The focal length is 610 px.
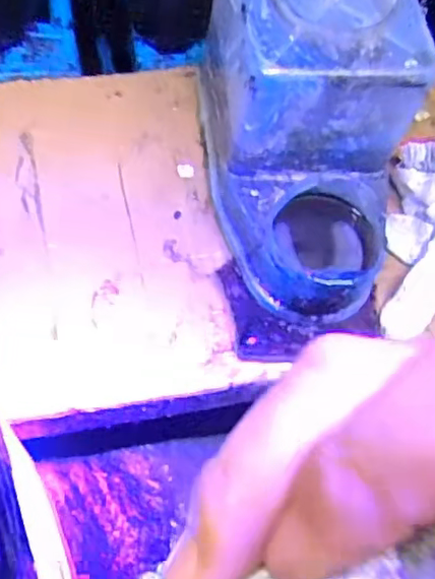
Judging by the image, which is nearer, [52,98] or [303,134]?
[303,134]

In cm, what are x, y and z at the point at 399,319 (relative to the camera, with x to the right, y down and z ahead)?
(11.2, 1.9, 38.1)

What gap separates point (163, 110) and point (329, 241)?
0.493 feet

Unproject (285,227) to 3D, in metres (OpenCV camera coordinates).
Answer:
(0.040, -0.037, 0.371)

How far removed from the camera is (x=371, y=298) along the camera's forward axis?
385mm

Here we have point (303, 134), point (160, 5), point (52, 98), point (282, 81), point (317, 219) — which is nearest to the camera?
point (282, 81)

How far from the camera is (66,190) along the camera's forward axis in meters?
0.391

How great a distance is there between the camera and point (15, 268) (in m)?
0.363

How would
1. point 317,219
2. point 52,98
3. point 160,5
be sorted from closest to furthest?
point 317,219 → point 52,98 → point 160,5

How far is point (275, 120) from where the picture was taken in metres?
0.329

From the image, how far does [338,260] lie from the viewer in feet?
1.208

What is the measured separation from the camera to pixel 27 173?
1.286 feet

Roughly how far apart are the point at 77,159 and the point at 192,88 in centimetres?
9.9

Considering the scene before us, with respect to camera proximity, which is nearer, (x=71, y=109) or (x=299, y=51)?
(x=299, y=51)

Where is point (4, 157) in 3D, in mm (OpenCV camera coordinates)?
(-139, -86, 394)

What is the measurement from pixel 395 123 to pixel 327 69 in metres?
0.059

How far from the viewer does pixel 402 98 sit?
12.95 inches

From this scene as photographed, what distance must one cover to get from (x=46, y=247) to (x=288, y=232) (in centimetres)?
14.8

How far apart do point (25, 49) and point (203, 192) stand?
7.79 inches

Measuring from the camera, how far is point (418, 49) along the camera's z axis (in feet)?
1.059

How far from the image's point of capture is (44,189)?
1.276 ft

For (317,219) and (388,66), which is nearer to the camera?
(388,66)

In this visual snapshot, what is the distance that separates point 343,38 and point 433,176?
122 millimetres
